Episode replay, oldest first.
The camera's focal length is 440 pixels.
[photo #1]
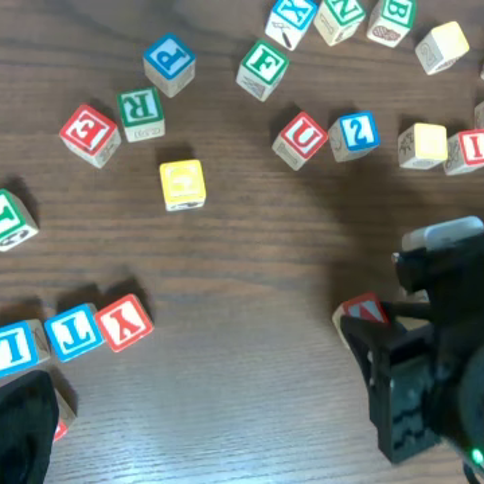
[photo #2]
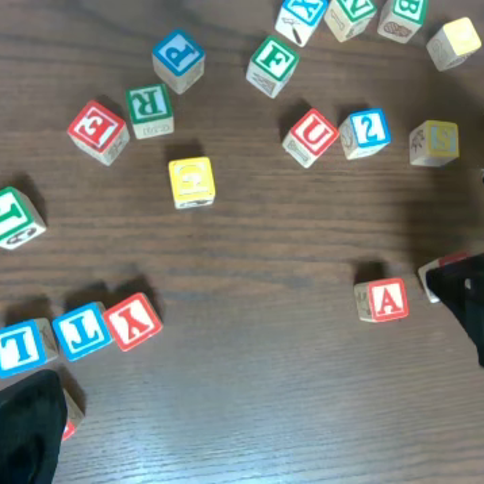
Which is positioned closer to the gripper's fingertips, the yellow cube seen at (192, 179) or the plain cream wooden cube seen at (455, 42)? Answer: The yellow cube.
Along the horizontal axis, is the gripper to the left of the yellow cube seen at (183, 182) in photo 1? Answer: No.
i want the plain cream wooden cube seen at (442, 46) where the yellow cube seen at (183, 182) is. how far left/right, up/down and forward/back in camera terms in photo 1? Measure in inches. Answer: Left: 8.6 in, down: 5.1 in and back: 2.5 in.
